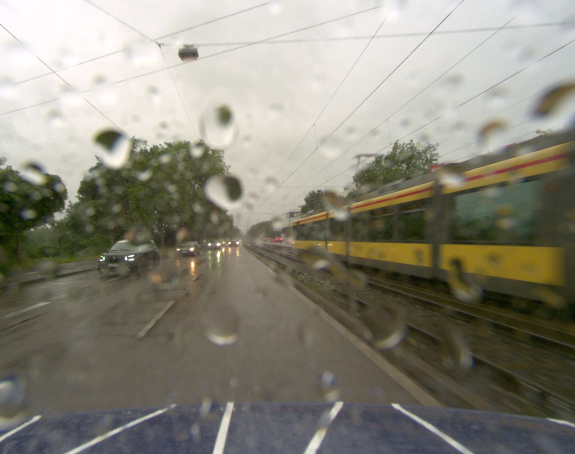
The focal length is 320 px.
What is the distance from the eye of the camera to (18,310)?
688 centimetres

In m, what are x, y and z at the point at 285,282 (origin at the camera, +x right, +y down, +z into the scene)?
(-0.19, 1.98, 11.45)

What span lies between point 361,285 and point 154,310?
705 centimetres

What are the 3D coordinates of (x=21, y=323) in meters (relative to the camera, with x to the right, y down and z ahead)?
(-5.67, 2.05, 5.89)

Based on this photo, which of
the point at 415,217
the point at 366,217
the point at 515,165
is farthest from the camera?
the point at 366,217

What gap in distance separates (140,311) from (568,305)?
25.9ft

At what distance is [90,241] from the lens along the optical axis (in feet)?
123

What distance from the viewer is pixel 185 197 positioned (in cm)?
3630

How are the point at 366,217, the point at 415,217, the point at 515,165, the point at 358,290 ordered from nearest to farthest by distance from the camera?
the point at 515,165, the point at 415,217, the point at 358,290, the point at 366,217

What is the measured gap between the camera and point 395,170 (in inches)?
1820

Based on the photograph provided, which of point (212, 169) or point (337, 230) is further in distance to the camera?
point (212, 169)

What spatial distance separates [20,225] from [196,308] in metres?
14.1

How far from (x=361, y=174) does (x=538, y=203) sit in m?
44.7

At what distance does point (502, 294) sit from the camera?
284 inches

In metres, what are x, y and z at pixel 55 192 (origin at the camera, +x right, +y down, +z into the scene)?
(-12.39, -1.87, 15.27)

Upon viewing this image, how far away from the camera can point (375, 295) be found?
10.3 m

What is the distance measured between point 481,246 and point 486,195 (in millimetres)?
1105

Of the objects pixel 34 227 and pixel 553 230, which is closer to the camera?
pixel 553 230

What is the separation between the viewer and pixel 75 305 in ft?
24.9

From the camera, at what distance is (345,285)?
1238 centimetres

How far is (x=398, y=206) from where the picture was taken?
11362mm

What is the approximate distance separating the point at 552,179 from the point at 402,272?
5.17 meters

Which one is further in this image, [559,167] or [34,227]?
[34,227]
